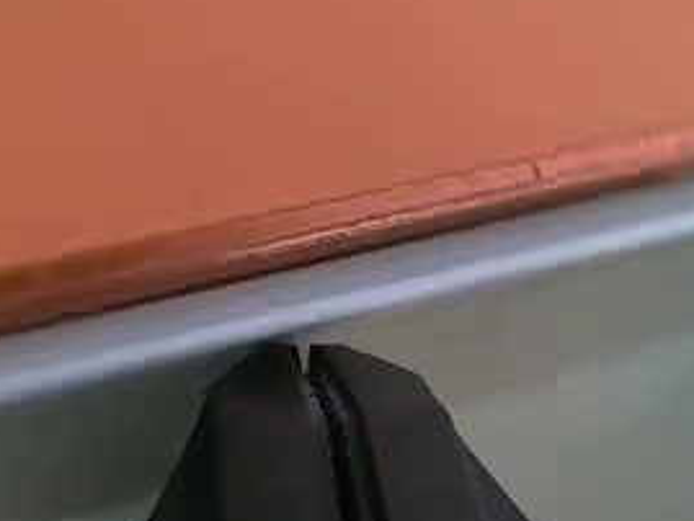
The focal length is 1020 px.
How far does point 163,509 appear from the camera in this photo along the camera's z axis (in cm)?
6.8

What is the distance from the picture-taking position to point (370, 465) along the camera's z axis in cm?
7.1

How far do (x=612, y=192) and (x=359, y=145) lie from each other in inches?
1.11

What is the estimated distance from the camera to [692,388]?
4.66 inches

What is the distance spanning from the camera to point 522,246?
9.6 centimetres

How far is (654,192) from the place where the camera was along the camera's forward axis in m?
0.11

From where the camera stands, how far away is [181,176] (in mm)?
82

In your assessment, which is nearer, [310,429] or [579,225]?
[310,429]

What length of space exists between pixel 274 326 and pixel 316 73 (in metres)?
0.02

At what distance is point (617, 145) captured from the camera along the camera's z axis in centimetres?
10.0

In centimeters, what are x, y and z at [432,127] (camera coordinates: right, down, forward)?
(0.7, -1.2, 9.1)

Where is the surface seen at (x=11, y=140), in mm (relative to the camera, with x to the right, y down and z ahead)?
(-26, -9, 78)

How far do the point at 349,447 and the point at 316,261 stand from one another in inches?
0.78

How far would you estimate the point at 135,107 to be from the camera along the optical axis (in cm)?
8.2

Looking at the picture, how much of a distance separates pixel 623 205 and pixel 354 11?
3.3cm

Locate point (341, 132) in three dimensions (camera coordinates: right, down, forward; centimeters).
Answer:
(-0.1, -1.1, 8.8)

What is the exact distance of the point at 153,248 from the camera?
0.08m
